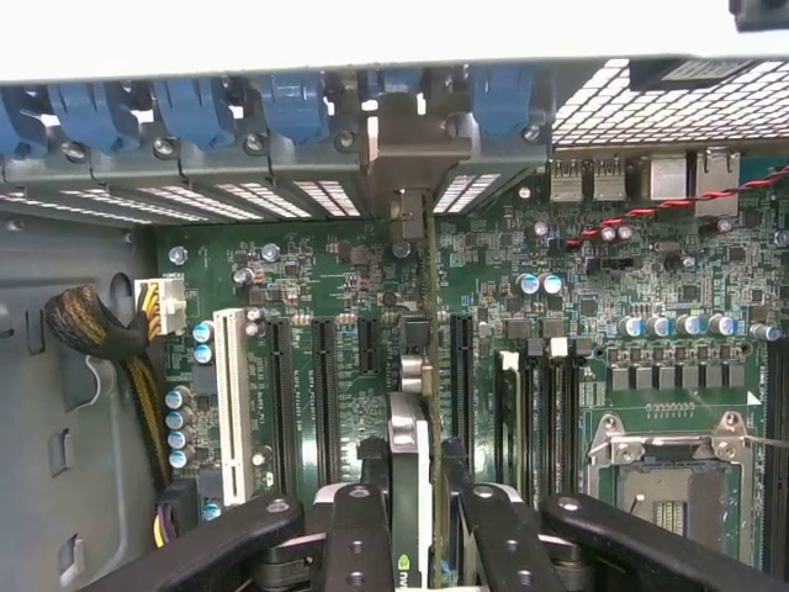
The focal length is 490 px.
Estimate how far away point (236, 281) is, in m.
0.209
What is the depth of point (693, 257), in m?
0.215
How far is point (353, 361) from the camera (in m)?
0.220
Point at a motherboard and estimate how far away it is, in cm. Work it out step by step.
Pixel: (600, 358)
Edge pixels: (165, 359), (766, 377)
Span in the image = √((766 − 165)² + (377 − 359)²) = 601 px
Actual span ≈ 27.4 cm
Distance = focal length × actual span ÷ span in the image = 490 × 27.4 ÷ 601 = 22.3 cm
